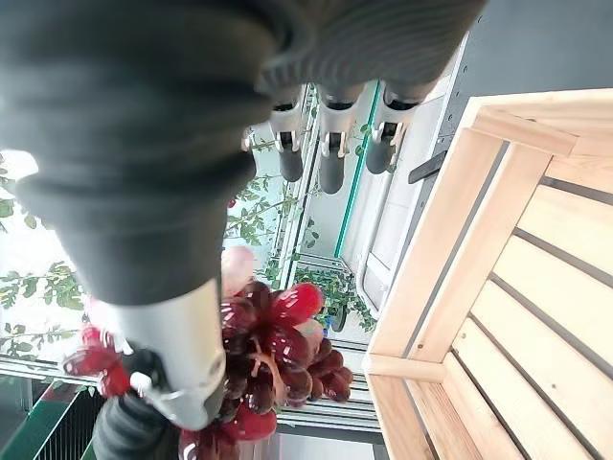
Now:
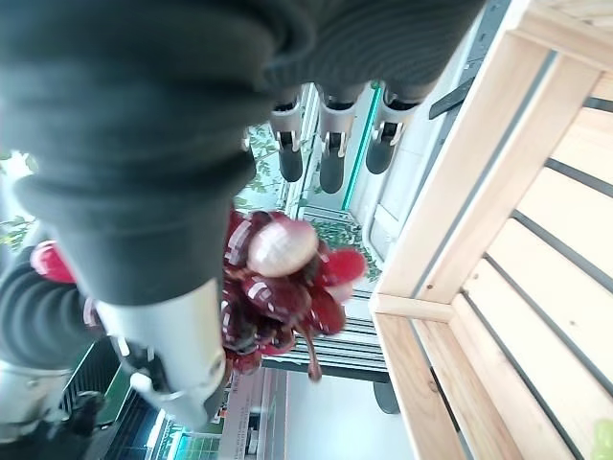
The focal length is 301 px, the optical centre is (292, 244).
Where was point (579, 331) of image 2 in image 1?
[561, 394]
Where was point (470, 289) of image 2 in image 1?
[459, 349]
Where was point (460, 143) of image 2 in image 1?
[434, 215]
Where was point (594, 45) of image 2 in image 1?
[543, 135]
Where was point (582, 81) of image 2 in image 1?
[537, 163]
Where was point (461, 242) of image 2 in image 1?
[445, 303]
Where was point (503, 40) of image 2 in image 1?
[462, 133]
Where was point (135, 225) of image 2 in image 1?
on the gripper
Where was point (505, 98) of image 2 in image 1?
[469, 178]
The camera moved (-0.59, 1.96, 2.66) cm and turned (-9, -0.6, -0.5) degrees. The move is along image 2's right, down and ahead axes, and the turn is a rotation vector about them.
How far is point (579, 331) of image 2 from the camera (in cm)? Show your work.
In image 1: (561, 394)
Lens distortion: small
Without the rotation = (561, 394) rotated by (9, 0.6, 0.5) degrees = (549, 342)
Parallax in x = 549 − 579 = -30 px
Pixels from centre = 549 − 292 = 257 px
Depth = (focal length × move right − pixels from centre × move ahead) ÷ parallax = (301 × (-0.59) − 257 × 2.66) ÷ (-30) = (-177.59 − 683.62) ÷ (-30) = -861.21 ÷ (-30) = 28.7 cm
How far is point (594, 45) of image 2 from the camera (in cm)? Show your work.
In image 1: (543, 135)
Lens distortion: too large to triangulate
Estimated depth ≈ 26.3 cm
